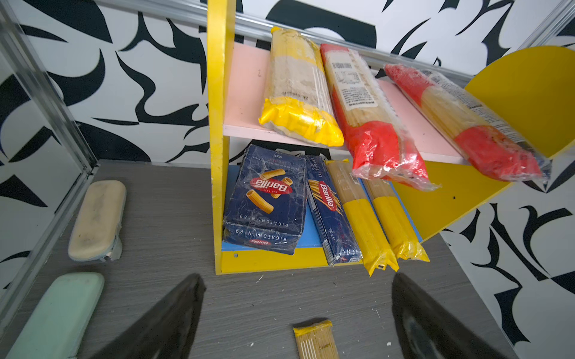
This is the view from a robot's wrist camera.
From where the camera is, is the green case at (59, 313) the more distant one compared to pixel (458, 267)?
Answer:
Nope
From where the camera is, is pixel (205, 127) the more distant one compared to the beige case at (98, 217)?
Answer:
Yep
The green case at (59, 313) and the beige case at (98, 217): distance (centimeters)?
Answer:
Looks like 16.6 cm.
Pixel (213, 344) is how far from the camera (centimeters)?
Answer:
39.3 cm from the camera.
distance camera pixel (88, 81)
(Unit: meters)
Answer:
Estimated at 0.457 m.
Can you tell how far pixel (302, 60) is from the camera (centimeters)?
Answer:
It's about 25.8 cm away.
